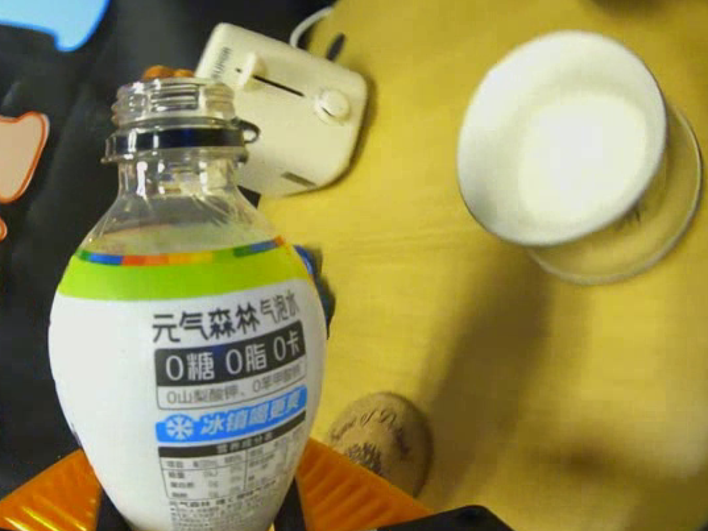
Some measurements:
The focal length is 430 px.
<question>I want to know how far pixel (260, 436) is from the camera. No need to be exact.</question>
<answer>Around 7 cm</answer>
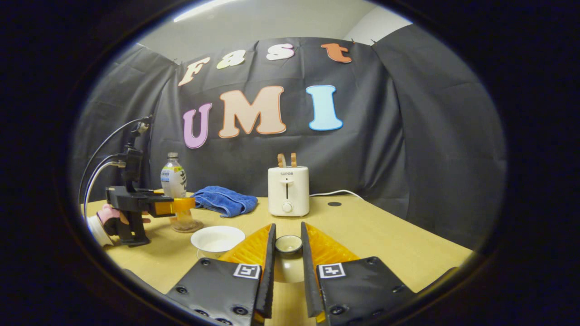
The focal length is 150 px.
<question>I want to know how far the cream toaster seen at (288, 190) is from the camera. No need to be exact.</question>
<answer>Around 44 cm</answer>
